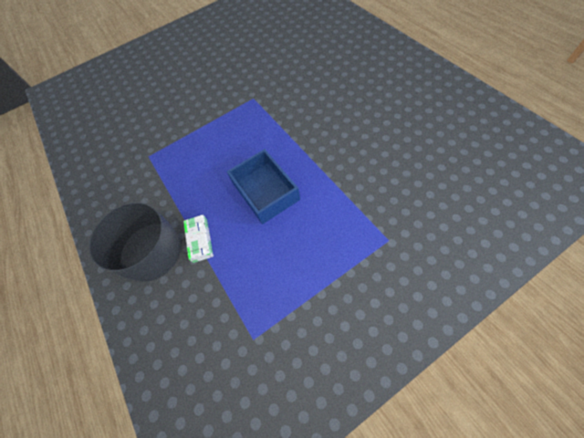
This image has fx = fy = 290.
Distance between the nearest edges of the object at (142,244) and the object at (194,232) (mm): 16
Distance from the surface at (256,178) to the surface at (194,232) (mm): 161
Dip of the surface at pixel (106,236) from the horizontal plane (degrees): 89
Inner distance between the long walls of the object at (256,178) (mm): 78
